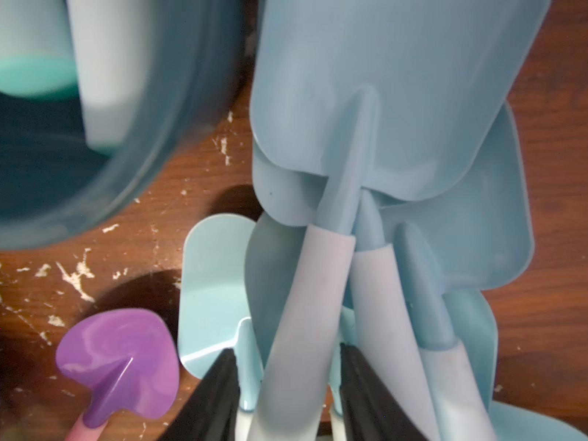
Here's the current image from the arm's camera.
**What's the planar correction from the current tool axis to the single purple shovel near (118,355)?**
left 100 millimetres, then down 49 millimetres

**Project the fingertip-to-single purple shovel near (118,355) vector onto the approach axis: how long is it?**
around 39 millimetres

